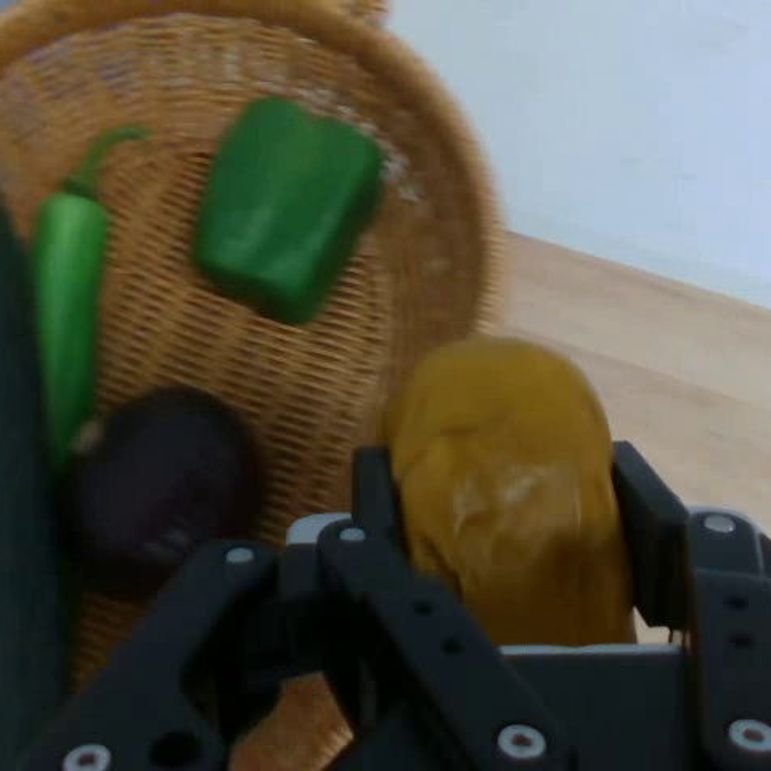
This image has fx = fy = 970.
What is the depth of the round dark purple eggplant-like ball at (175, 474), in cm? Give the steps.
True size ≈ 7.6 cm
Opposite edges: (67, 544), (250, 428)
Size in pixels = sqrt((250 - 67)^2 + (544 - 428)^2) = 217 px
Depth = focal length * true size / size in pixels = 970 * 7.6 / 217 = 34.0 cm
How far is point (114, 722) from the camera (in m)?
0.107
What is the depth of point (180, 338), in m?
0.430
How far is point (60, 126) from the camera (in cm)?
43.2
